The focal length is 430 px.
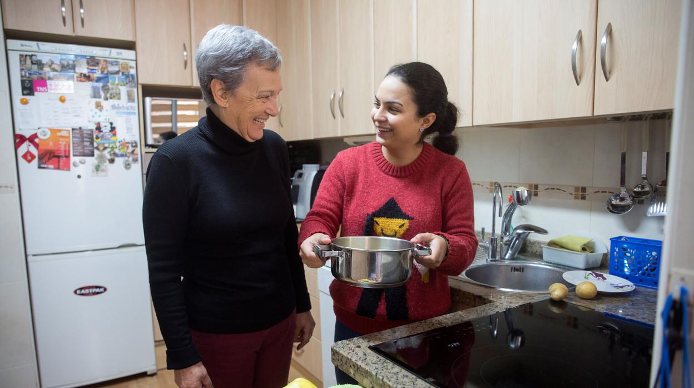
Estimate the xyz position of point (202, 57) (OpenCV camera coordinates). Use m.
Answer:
(-0.34, -0.32, 1.00)

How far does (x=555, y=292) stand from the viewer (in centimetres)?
116

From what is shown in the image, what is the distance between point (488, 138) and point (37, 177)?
2.14 m

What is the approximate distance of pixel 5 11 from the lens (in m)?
2.02

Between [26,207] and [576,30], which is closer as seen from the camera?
[576,30]

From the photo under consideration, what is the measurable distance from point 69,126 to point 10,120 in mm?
234

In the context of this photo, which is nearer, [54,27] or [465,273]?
[465,273]

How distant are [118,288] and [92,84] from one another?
1074mm

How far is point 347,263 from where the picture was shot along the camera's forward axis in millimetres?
854

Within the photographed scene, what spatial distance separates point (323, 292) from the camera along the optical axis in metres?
2.01

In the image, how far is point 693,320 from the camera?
30 centimetres

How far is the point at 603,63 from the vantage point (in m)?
1.10

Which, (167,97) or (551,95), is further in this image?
(167,97)

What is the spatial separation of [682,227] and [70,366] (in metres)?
2.69

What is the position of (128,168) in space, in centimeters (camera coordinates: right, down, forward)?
(-117, -14, 229)

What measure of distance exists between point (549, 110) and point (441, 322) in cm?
70

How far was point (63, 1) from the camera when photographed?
2.12m

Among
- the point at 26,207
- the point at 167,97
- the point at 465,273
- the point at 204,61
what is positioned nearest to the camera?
the point at 204,61

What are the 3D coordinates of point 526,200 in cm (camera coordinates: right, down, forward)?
(65, 3, 156)

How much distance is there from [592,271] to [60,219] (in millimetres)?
2367

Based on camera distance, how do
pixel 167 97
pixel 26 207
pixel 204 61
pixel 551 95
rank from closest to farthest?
pixel 204 61, pixel 551 95, pixel 26 207, pixel 167 97

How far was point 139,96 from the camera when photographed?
92.1 inches

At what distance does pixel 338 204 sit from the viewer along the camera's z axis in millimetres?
1121
